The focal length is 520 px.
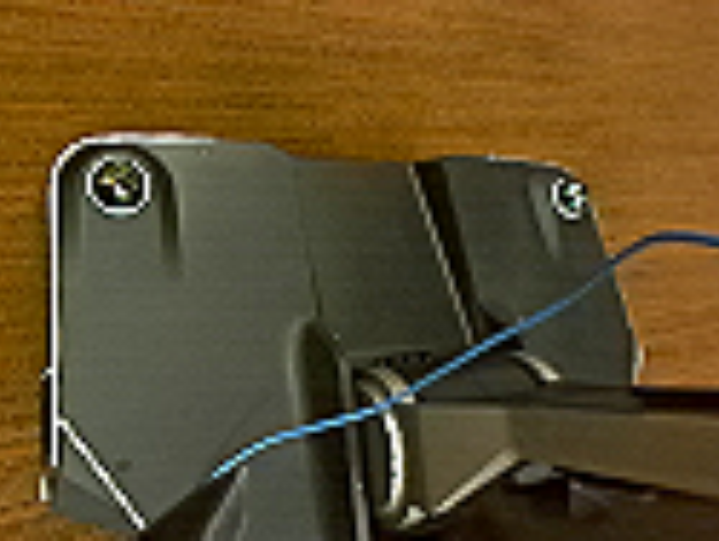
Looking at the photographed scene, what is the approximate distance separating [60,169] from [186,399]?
22.4cm

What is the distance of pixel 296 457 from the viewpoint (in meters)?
0.44

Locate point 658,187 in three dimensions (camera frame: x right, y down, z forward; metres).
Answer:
(0.618, -0.174, 1.140)

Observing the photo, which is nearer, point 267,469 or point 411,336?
point 267,469

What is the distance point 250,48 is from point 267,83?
65 mm

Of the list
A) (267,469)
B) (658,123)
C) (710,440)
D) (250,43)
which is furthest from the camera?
(658,123)

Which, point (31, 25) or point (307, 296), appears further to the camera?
point (31, 25)

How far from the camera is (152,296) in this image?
437 millimetres

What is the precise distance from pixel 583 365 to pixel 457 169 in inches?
10.73

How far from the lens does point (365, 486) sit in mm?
421

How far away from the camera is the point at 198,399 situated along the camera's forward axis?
0.43 metres

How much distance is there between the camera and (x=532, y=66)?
1.06 meters

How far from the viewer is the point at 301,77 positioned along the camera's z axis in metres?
0.87

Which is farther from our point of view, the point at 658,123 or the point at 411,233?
the point at 658,123

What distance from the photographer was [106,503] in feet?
1.28

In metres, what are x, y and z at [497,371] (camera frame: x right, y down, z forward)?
(0.118, 0.087, 0.463)

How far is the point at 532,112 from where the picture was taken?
1.04m

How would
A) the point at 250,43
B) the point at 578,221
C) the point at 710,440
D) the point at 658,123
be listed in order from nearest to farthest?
the point at 710,440 < the point at 578,221 < the point at 250,43 < the point at 658,123

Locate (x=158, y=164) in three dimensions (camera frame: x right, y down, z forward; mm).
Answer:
(-186, -99, 470)

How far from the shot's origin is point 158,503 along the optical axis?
0.39 meters

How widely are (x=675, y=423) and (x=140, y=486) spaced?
1.170 feet

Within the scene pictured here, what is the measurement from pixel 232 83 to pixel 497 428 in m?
0.68

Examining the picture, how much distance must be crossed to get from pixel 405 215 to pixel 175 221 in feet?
0.91
